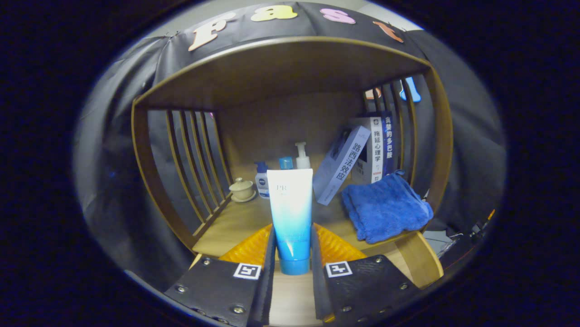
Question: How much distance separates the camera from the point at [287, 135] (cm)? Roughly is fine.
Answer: 51

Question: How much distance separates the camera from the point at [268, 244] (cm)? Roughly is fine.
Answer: 10

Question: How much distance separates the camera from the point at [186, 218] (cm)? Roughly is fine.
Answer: 55

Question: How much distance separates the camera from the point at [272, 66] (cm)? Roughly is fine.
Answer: 19

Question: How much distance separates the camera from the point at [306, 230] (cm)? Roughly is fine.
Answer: 12

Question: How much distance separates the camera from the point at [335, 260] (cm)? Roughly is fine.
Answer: 7

